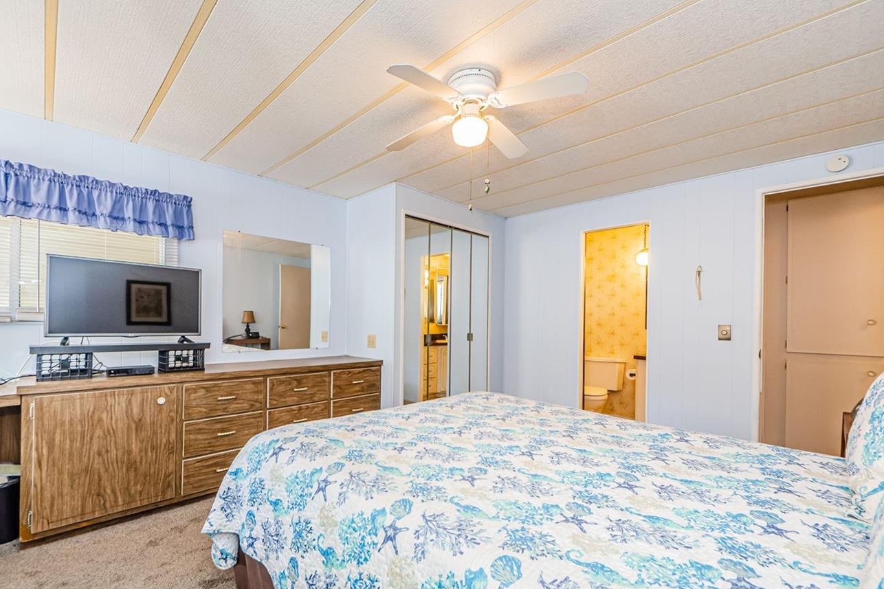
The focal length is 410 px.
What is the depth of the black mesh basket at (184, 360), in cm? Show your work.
Opposite edges: (157, 361), (204, 360)
True span: about 30.5 cm
Apparent span = sqrt((204 - 157)^2 + (361 - 360)^2) = 47 px
Depth = focal length * true span / apparent span = 410 * 30.5 / 47 = 266.1 cm
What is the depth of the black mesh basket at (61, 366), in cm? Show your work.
Opposite edges: (36, 367), (93, 365)
True span: about 32.4 cm
Apparent span = sqrt((93 - 36)^2 + (367 - 365)^2) = 57 px
Depth = focal length * true span / apparent span = 410 * 32.4 / 57 = 233.1 cm
